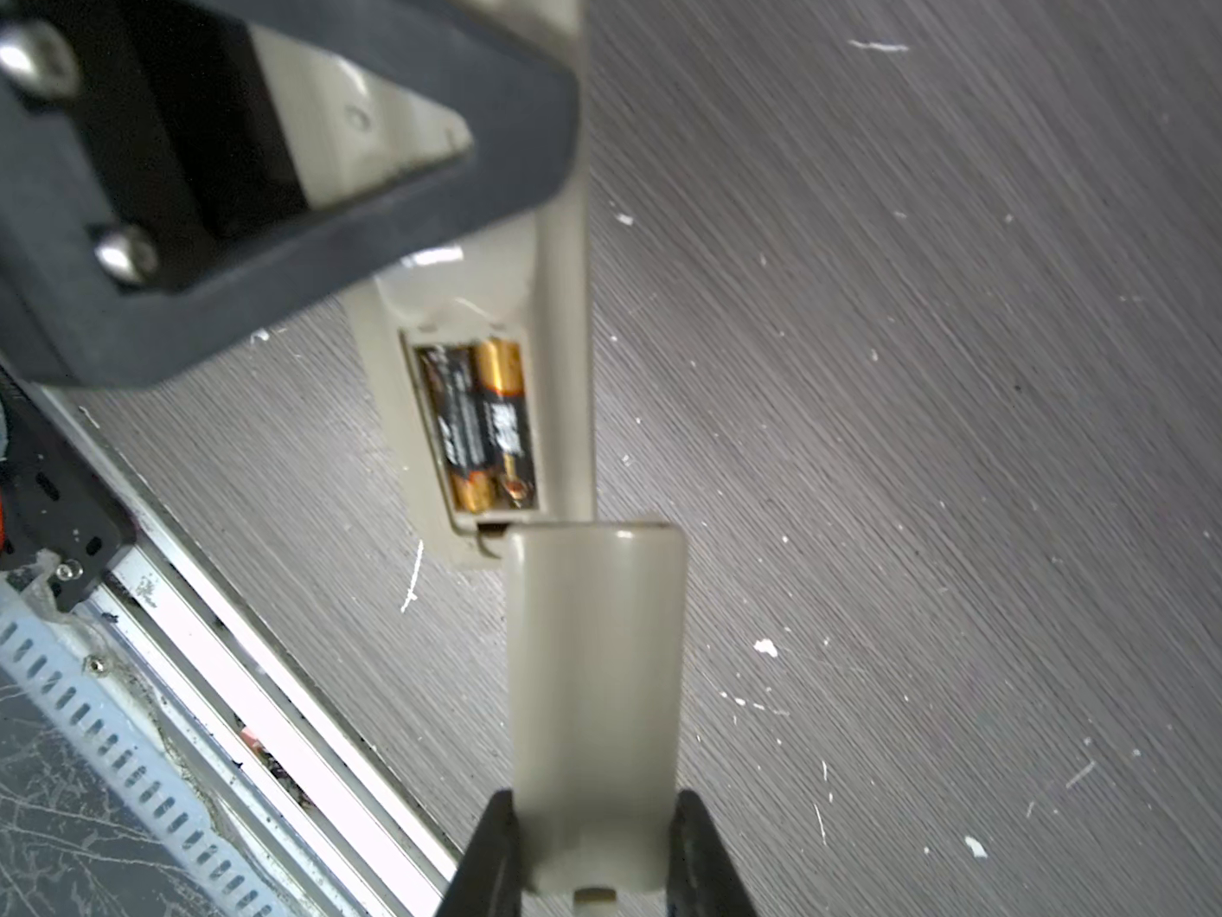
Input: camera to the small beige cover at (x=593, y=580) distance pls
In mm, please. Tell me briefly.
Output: The depth of the small beige cover at (x=593, y=580) is 76 mm.
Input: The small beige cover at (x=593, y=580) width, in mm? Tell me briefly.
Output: To grasp the small beige cover at (x=593, y=580), the gripper must open about 23 mm.
